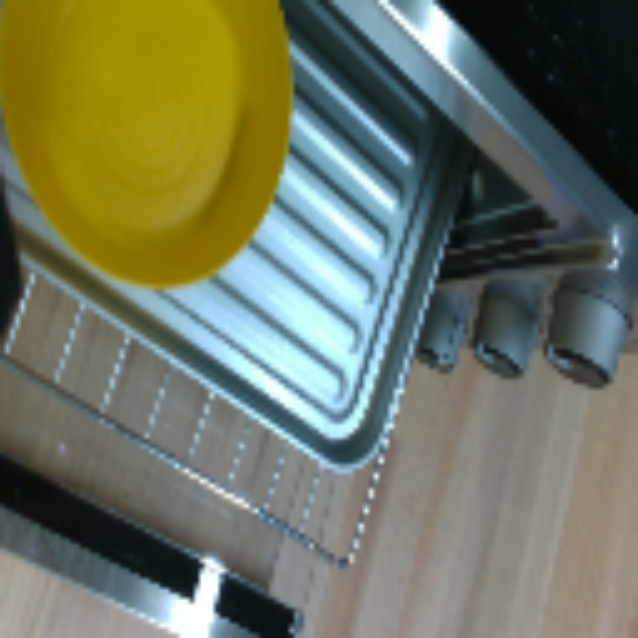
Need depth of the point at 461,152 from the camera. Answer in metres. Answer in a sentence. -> The distance from the camera to the point at 461,152 is 0.352 m.
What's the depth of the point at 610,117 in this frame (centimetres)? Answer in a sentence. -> In this image, the depth of the point at 610,117 is roughly 26.7 cm.
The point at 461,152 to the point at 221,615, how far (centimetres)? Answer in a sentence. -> The distance separating the point at 461,152 and the point at 221,615 is roughly 24.5 cm.
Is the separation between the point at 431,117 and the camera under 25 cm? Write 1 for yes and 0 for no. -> 0
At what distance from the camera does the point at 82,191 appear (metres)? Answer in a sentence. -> The z-distance from the camera to the point at 82,191 is 0.280 m.
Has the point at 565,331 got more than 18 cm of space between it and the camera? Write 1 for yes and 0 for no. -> 1
